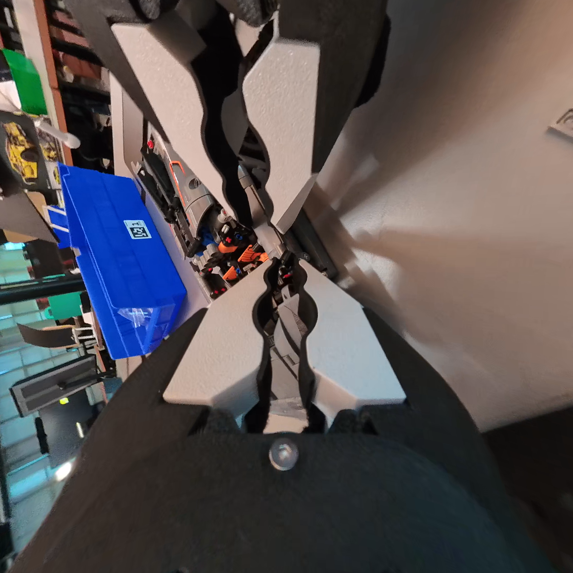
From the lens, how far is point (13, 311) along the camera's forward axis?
484.9 cm

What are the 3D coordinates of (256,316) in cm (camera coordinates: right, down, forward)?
(-1.1, 1.1, 9.0)

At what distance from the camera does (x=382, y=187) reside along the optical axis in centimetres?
14.6

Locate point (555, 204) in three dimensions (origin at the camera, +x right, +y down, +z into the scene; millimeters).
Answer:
(111, -34, 99)

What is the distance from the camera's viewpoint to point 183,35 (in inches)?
3.09

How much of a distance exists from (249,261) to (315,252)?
0.055m

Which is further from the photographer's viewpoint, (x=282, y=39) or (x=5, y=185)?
(x=5, y=185)

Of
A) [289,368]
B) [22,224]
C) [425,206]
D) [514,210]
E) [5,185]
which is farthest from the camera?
[22,224]

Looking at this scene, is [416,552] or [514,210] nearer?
[416,552]

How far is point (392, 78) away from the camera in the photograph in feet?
0.426

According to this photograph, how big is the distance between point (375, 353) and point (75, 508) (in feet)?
0.253

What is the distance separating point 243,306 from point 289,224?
6.9cm

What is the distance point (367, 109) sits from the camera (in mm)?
142

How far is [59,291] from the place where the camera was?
0.778 metres

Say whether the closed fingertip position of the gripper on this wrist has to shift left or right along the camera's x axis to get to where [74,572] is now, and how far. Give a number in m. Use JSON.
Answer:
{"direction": "left", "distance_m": 0.032}

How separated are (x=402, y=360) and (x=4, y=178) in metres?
0.346

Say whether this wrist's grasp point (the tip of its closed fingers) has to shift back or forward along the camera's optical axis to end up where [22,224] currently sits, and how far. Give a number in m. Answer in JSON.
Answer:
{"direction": "forward", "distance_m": 0.112}

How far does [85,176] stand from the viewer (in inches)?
15.64

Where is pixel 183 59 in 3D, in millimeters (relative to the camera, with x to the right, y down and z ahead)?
(-33, -73, 77)

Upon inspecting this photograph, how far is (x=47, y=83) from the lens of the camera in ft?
3.759

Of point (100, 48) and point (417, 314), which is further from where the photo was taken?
point (417, 314)

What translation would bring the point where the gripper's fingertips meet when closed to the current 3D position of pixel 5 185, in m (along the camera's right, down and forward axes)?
(-0.260, -0.078, 0.071)

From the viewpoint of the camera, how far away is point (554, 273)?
0.104 meters

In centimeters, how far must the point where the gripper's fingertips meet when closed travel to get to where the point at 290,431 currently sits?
21.3

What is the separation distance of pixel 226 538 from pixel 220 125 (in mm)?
132

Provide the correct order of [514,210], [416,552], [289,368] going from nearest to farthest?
[416,552], [514,210], [289,368]

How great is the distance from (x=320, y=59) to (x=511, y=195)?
103mm
